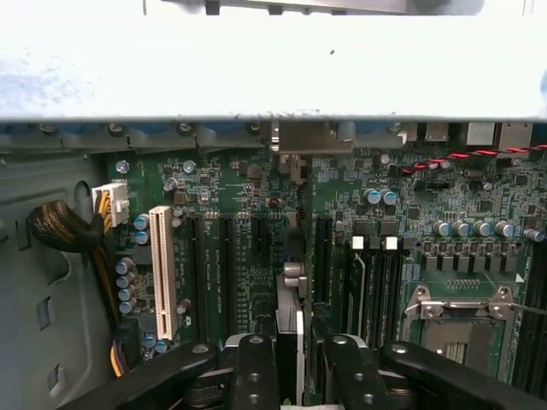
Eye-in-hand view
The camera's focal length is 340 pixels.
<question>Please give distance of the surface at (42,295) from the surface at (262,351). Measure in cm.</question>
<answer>12.8 cm</answer>
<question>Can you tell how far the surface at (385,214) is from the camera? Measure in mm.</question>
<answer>215 mm</answer>
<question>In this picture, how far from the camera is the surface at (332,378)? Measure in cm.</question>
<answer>8.7 cm</answer>
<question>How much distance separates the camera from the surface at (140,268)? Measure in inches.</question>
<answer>8.7 in</answer>
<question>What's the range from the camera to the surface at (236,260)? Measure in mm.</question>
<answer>221 mm</answer>
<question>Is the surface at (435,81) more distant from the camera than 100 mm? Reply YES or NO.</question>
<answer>NO</answer>
